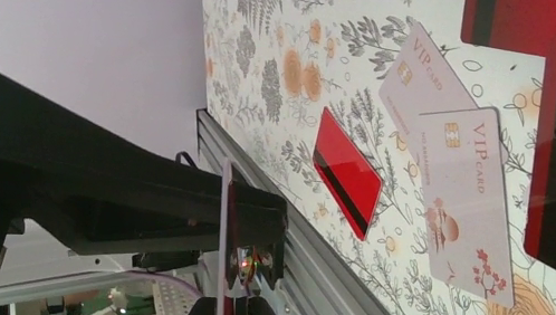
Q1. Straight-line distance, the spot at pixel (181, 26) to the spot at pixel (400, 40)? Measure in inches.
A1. 21.9 in.

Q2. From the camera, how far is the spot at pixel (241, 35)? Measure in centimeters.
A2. 53.6 cm.

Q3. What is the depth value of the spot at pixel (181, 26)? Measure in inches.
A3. 29.7 in.

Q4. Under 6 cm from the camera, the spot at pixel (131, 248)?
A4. No.

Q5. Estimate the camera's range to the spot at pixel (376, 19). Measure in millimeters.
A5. 283 mm.

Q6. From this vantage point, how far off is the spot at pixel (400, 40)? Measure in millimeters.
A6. 265 mm.

